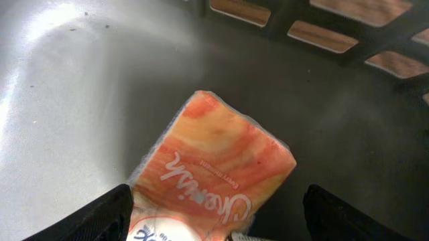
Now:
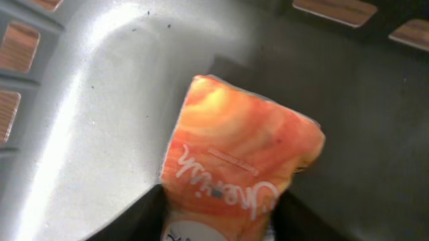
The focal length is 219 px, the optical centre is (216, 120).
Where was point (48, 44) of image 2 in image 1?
out of view
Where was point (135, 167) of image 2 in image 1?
[81, 161]
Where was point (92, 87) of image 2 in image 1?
[32, 86]
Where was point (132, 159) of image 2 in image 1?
[77, 155]
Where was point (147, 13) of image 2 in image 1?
[85, 13]
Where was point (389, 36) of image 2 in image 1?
[288, 34]
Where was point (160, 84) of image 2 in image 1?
[101, 82]
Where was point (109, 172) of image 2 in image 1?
[55, 169]
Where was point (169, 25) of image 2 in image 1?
[107, 26]
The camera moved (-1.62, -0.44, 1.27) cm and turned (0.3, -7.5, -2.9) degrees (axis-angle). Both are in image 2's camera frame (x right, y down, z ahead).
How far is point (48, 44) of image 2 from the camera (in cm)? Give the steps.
Same point in image 1: out of view, so can't triangulate
Depth: about 10.3 cm
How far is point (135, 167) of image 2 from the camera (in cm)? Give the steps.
Same point in image 1: (81, 161)
Lens distortion: small
Corrected for the turn = (81, 161) rotated by (-0.3, 7.5, 2.9) degrees = (116, 154)
Shift in x = 116 - 135 = -19 px
Pixels from centre = 116 - 216 = -100 px
Depth = (focal length * move right - pixels from centre * move ahead) / shift = (219 * (-1.62) - (-100) * 1.27) / (-19) = (-354.78 - (-127)) / (-19) = -227.78 / (-19) = 12.0 cm
